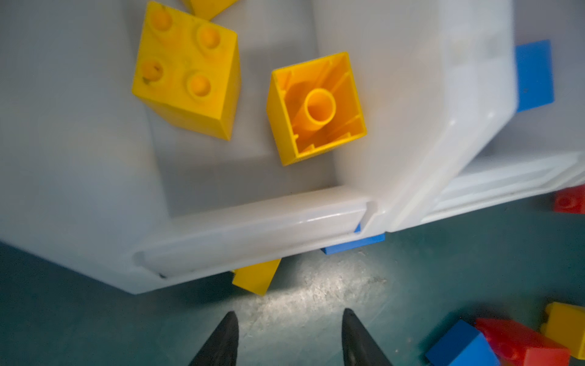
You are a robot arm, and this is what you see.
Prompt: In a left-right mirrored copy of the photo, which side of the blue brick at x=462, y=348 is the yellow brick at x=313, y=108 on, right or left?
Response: right

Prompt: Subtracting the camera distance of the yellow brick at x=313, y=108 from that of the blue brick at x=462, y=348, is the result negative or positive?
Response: positive

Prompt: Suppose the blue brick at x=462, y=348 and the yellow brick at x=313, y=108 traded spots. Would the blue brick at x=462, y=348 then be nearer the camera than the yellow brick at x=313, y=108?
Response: yes

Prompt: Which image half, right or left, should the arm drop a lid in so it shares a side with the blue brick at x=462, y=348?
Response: right

